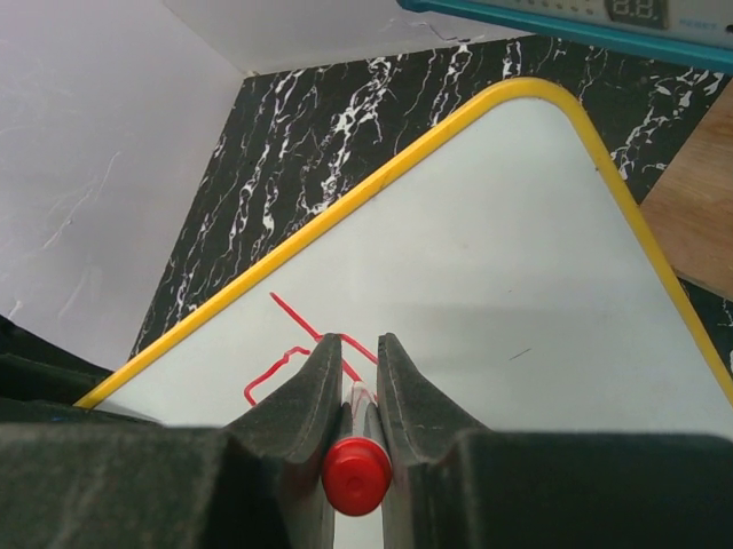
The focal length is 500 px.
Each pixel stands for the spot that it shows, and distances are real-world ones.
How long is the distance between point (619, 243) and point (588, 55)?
0.335 m

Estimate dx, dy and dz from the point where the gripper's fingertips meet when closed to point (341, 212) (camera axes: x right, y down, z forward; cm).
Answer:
(-0.8, -4.5, 4.4)

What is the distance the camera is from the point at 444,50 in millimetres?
558

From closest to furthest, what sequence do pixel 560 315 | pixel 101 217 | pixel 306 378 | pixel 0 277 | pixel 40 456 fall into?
pixel 40 456 < pixel 306 378 < pixel 560 315 < pixel 0 277 < pixel 101 217

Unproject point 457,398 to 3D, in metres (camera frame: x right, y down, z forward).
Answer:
(0.043, 0.059, 0.233)

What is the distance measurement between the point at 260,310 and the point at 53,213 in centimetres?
55.6

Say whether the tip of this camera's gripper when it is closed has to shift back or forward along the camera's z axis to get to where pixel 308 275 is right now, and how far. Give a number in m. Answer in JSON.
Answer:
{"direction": "forward", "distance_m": 0.055}

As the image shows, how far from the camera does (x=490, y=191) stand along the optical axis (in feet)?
0.618

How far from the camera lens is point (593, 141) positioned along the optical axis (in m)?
0.181

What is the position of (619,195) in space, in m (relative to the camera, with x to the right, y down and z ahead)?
(0.098, -0.031, 0.191)

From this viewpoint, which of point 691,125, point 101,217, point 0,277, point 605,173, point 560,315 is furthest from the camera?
point 101,217

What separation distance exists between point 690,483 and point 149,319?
0.745 meters

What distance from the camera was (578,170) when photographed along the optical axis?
0.186 meters

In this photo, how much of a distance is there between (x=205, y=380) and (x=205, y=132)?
63.0 cm

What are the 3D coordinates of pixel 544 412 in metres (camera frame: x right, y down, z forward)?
(0.086, 0.066, 0.237)

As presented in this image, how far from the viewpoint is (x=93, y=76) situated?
640 mm

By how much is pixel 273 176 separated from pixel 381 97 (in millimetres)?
173

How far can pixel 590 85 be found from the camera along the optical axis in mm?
446

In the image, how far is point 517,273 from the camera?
206 millimetres

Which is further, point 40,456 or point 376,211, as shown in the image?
point 376,211

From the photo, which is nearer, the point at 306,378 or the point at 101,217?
the point at 306,378

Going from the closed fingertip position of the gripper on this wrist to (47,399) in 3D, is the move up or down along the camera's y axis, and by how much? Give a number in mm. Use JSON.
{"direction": "down", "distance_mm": 37}

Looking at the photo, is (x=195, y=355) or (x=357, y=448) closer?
(x=357, y=448)

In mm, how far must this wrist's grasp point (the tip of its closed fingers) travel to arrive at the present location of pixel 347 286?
59

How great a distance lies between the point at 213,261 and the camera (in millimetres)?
659

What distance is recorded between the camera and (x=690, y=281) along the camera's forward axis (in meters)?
0.346
